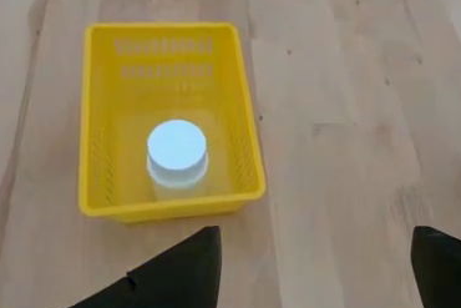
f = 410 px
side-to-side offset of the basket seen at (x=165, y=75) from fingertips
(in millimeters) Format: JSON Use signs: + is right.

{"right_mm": -103}

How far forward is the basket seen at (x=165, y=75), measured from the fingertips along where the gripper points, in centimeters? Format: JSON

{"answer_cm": 24.6}

